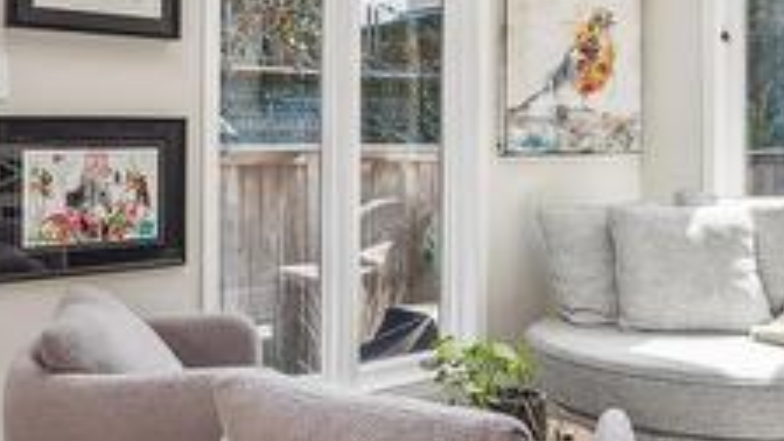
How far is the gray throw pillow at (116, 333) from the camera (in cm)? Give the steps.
Edges: (32, 357), (181, 361)
True span: about 33.3 cm
Span in pixels = sqrt((181 - 32)^2 + (361 - 357)^2) = 149 px
Focal length: about 900 px
Distance from the camera = focal length * true span / span in pixels = 900 * 33.3 / 149 = 201.1 cm
